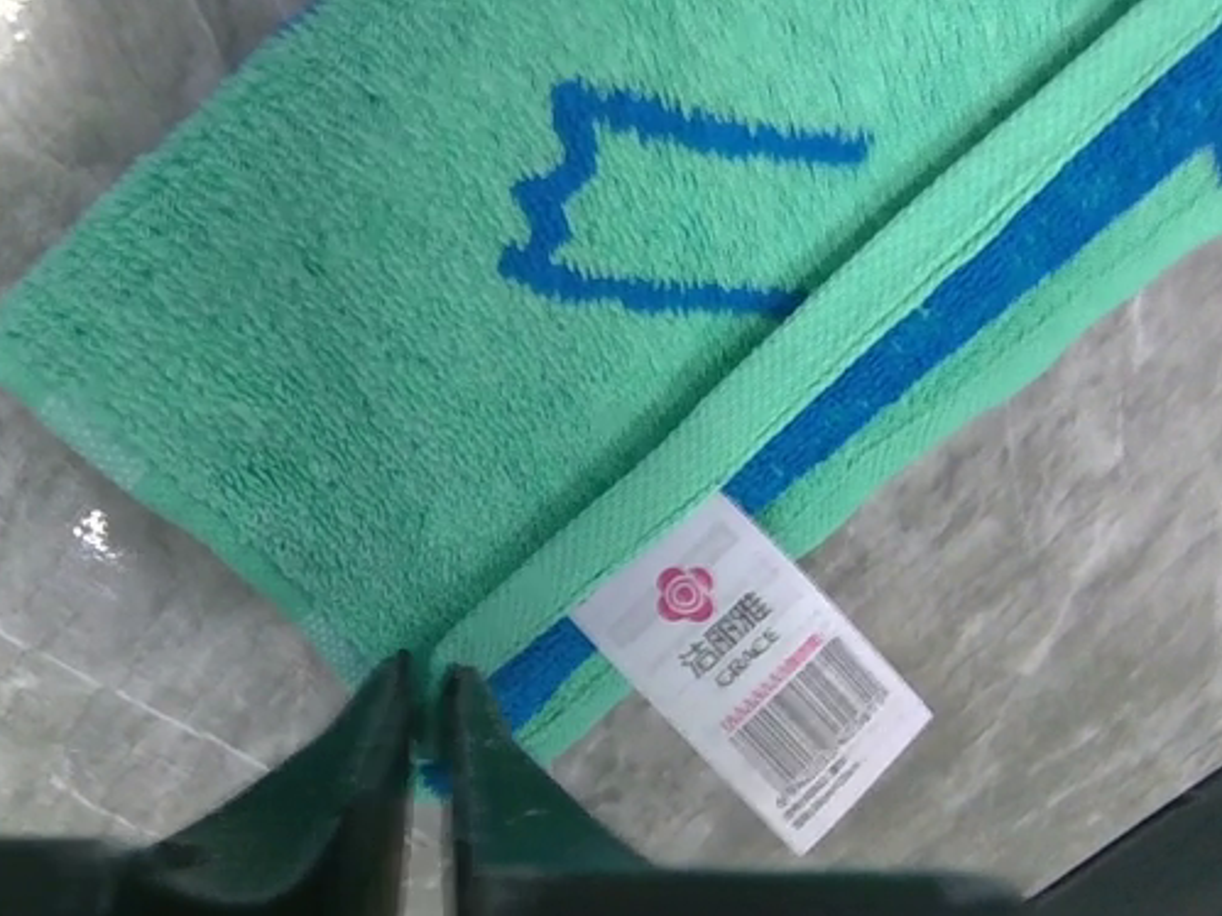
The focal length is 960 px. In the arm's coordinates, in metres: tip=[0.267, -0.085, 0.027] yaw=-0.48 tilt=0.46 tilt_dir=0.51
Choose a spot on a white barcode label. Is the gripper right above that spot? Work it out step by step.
White barcode label: pixel (713, 625)
Spot straight below the gripper: (431, 683)
Error right in the picture ≈ 0.044 m
Error up in the picture ≈ 0.009 m
Picture right, in the arm's axes = (cos(yaw), sin(yaw)) = (cos(-0.48), sin(-0.48)) = (0.887, -0.462)
Picture up, in the arm's axes = (-sin(yaw), cos(yaw)) = (0.462, 0.887)
Move = error right × picture right + error up × picture up = 0.044 × (0.887, -0.462) + 0.009 × (0.462, 0.887) = (0.043, -0.012) m
Target = tip + move = (0.267, -0.085) + (0.043, -0.012) = (0.310, -0.097) m
Length of the move = √(0.043² + (-0.012)²) = 0.045 m
Lined up (within 0.02 m)? 0.045 ≥ 0.02, so no
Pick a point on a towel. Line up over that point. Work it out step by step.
Towel: pixel (513, 268)
Spot straight below the gripper: (431, 683)
Error right in the picture ≈ 0.014 m
Error up in the picture ≈ 0.062 m
Picture right, in the arm's axes = (cos(yaw), sin(yaw)) = (cos(-0.48), sin(-0.48)) = (0.887, -0.462)
Picture up, in the arm's axes = (-sin(yaw), cos(yaw)) = (0.462, 0.887)
Move = error right × picture right + error up × picture up = 0.014 × (0.887, -0.462) + 0.062 × (0.462, 0.887) = (0.041, 0.049) m
Target = tip + move = (0.267, -0.085) + (0.041, 0.049) = (0.308, -0.036) m
Length of the move = √(0.041² + 0.049²) = 0.064 m
Lined up to begin with (within 0.02 m)? 0.064 ≥ 0.02, so no
